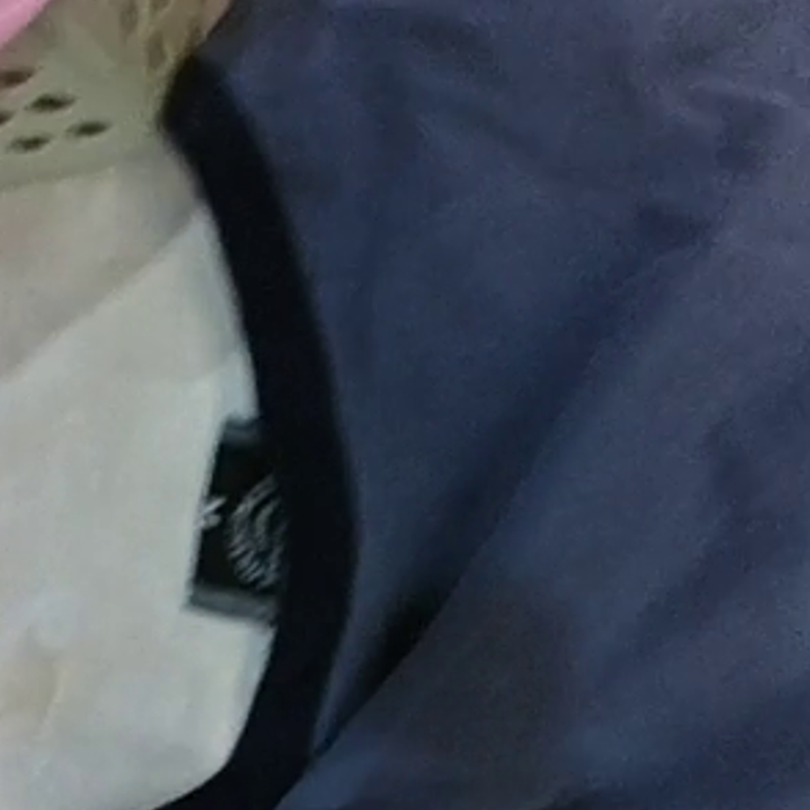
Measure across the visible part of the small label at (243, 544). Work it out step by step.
True size ≈ 3.9 cm
Edge pixels: (234, 615), (258, 429)
Size in pixels = √((258 - 234)² + (615 - 429)²) = 188 px
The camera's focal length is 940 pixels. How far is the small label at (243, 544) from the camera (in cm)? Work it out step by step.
Distance = focal length × true size / size in pixels = 940 × 3.9 / 188 = 19.5 cm
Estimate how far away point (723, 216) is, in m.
0.170
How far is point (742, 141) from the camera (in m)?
0.170
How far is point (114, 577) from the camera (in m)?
0.200
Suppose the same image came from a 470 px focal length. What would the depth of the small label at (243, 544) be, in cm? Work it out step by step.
Distance = focal length × true size / size in pixels = 470 × 3.9 / 188 = 9.8 cm
